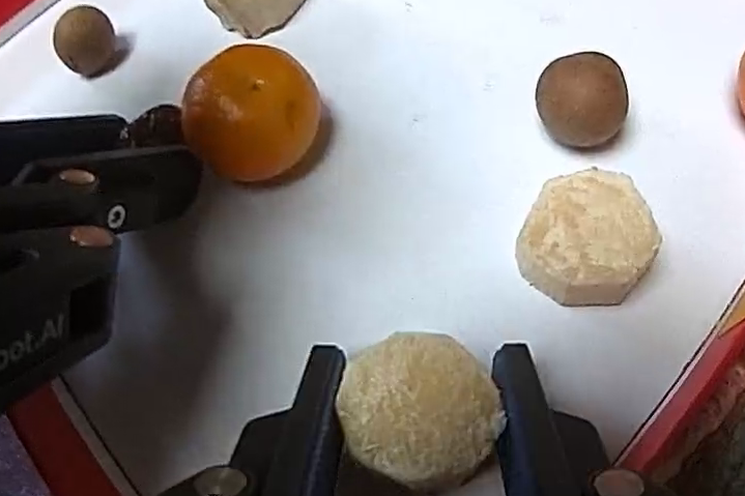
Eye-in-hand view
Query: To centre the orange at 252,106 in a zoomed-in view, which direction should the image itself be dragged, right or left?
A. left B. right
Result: B. right
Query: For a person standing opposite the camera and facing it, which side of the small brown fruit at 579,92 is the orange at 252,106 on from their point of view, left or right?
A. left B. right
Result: B. right
